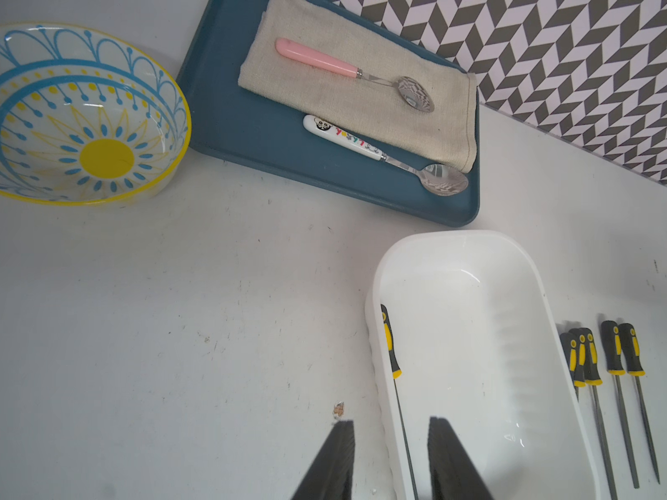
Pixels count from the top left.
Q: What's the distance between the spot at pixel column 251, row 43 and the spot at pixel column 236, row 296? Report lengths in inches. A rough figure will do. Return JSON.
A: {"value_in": 10}
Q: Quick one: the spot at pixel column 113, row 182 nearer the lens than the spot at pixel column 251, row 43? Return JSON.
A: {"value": true}
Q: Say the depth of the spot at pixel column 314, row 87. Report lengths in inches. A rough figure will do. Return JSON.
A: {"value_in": 13}
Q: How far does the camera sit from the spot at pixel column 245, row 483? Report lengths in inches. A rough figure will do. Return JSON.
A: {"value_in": 8}
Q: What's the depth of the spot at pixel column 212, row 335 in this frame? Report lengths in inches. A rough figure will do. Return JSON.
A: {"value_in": 9}
